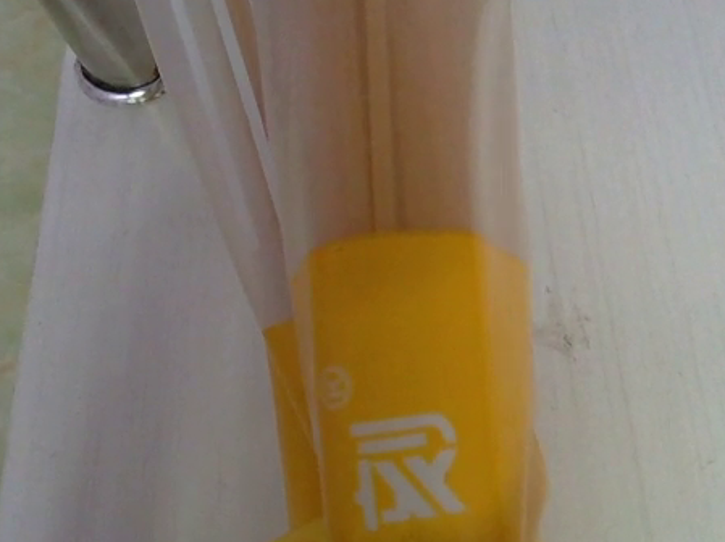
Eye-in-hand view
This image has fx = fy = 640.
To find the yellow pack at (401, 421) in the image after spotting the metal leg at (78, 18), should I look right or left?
right
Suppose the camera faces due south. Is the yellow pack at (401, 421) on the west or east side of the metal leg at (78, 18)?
west
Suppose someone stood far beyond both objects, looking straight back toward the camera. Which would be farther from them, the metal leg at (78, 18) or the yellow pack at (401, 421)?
the yellow pack
